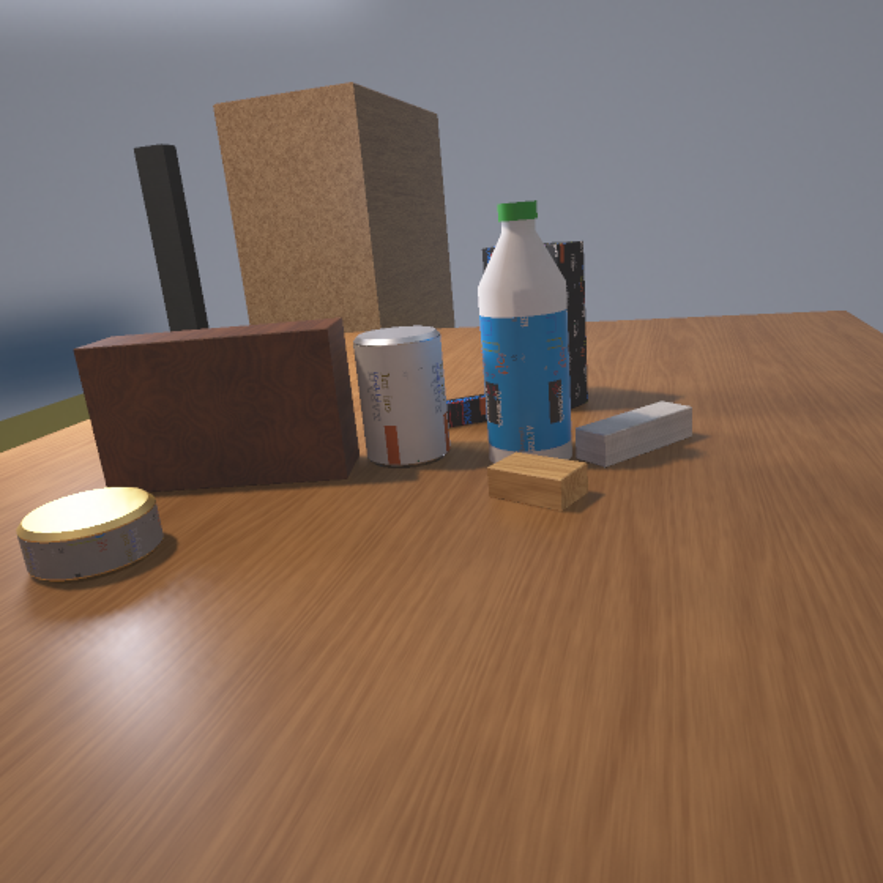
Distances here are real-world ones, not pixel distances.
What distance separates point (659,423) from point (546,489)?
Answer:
15.3cm
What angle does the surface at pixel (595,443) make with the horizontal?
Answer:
90 degrees
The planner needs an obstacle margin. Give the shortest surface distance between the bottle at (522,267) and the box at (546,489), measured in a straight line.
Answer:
2.5cm
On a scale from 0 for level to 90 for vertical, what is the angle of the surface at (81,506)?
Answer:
0 degrees
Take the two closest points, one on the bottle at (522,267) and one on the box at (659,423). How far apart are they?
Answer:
0.5cm
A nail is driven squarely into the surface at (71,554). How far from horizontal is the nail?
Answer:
0 degrees
